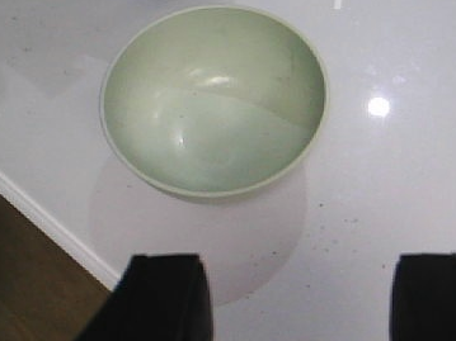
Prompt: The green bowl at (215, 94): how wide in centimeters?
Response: 12.8

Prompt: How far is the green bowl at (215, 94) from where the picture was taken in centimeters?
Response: 41.2

